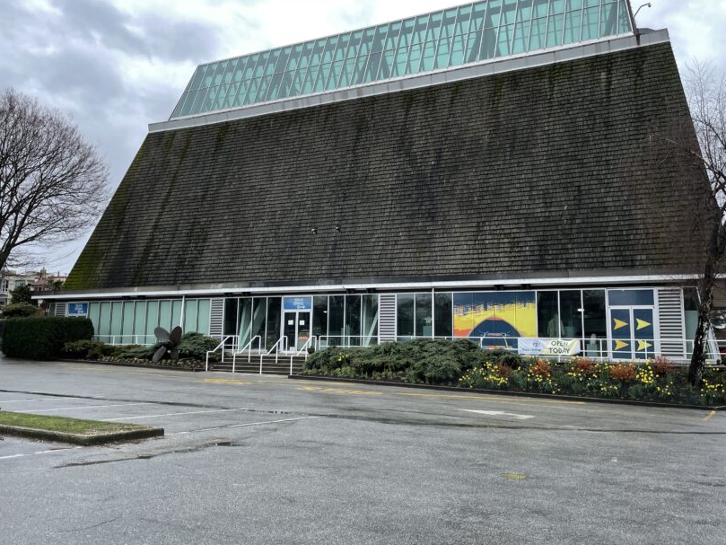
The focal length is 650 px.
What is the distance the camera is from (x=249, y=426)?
11050 mm

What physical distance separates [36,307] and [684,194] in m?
41.8

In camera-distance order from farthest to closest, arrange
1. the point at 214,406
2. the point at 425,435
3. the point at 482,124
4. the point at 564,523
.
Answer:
the point at 482,124, the point at 214,406, the point at 425,435, the point at 564,523

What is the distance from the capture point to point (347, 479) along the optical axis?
22.8ft

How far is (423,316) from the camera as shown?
91.4 feet

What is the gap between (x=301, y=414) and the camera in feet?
43.2

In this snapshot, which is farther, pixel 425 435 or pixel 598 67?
pixel 598 67

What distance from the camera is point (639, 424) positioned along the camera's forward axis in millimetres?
13662

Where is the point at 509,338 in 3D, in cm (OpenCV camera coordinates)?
(582, 264, 2609)

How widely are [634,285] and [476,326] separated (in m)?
6.25

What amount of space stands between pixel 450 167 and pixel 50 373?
61.8 ft

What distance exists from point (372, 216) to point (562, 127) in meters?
9.28

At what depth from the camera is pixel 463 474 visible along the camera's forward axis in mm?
7388

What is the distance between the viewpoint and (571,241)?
2542 centimetres

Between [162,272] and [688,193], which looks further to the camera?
[162,272]

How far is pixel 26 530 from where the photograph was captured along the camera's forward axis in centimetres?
489

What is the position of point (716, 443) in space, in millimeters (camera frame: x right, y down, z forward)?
(5967, 2875, 11136)

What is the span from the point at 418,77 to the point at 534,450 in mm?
27967

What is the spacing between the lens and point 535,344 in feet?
81.9

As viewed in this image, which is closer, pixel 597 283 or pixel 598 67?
pixel 597 283

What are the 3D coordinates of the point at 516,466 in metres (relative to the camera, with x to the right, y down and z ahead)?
(1.86, 2.35, 7.99)

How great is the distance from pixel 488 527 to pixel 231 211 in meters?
30.6

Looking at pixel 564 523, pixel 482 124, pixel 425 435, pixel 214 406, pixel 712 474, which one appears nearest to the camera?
pixel 564 523
